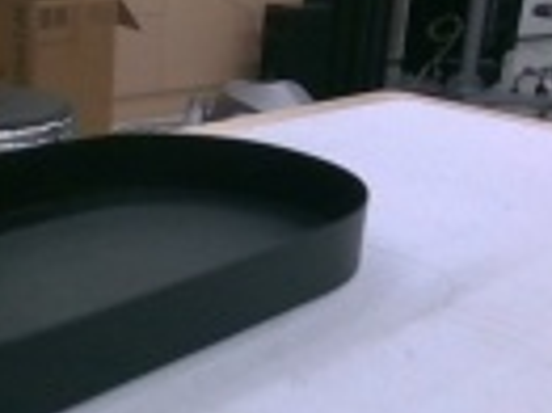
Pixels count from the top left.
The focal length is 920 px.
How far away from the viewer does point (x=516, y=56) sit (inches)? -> 150.6
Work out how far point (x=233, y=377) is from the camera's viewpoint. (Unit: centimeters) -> 29.7
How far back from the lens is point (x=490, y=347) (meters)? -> 0.335
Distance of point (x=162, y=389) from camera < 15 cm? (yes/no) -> no
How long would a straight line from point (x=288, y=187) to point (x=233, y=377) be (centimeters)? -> 17.9
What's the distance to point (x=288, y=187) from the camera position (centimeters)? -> 46.3
